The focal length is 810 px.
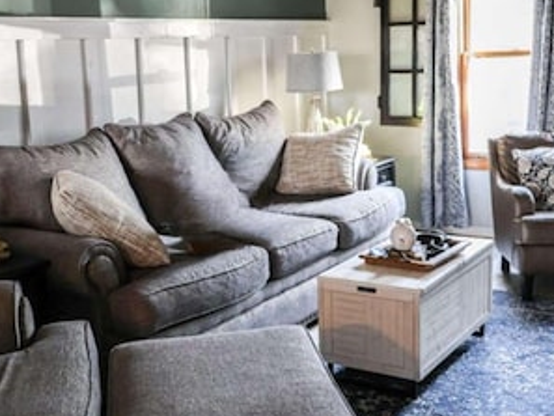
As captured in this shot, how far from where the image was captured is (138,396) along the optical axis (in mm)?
2117

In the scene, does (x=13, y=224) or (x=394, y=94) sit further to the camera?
(x=394, y=94)

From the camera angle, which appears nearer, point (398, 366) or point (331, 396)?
point (331, 396)

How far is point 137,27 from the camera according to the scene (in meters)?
4.35

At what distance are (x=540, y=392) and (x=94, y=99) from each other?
254 cm

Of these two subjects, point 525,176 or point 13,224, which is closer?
point 13,224

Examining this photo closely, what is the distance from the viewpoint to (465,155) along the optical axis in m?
5.65

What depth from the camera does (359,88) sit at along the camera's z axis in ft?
19.5

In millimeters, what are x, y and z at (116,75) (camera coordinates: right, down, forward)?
(-862, -713, 4280)

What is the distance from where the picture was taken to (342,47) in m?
5.94

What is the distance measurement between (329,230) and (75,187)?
1314 mm

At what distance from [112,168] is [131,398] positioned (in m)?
1.75

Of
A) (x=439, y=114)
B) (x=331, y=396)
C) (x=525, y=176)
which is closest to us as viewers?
(x=331, y=396)

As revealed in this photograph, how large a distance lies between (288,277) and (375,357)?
696mm

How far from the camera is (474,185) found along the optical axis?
563 cm

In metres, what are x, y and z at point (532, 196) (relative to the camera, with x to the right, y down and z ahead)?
(1.35, -0.06, 4.29)

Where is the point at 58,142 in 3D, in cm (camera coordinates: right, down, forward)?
(-109, -33, 400)

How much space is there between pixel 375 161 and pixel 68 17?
7.11ft

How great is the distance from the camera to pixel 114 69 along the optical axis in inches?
168

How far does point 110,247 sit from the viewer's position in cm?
310

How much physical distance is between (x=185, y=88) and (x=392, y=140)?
1.81 meters

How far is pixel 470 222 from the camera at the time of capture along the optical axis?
568 cm

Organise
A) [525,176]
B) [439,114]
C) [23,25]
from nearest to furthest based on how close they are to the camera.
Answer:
[23,25] < [525,176] < [439,114]
